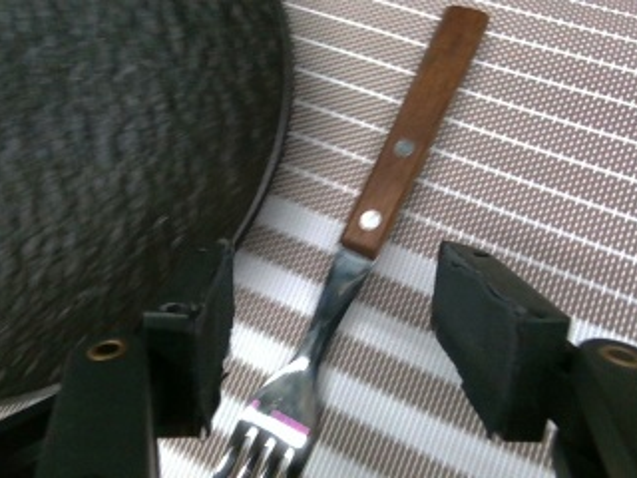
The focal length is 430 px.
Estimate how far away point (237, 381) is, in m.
0.145
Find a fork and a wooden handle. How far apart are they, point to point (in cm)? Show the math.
Fork: pixel (275, 431), depth ~ 13.8 cm
Wooden handle: pixel (454, 42), depth ~ 15.5 cm
Difference across the image ~ 14.7 cm
Depth difference = 15.5 - 13.8 = 1.7 cm
Total distance = sqrt(difference across the image**2 + depth difference**2) = sqrt(14.7**2 + 1.7**2) = 14.8 cm
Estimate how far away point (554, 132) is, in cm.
15.1
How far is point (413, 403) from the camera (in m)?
0.136
